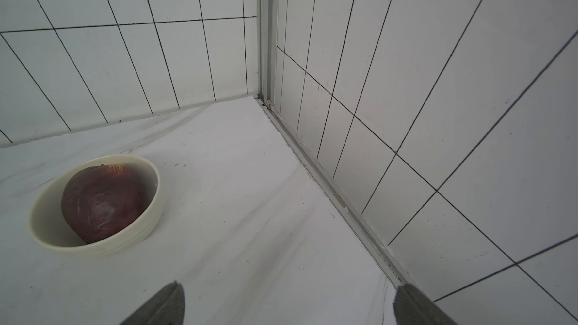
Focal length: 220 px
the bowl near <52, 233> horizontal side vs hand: left
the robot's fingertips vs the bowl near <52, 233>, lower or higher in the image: lower
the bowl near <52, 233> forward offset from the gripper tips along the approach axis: 4 in
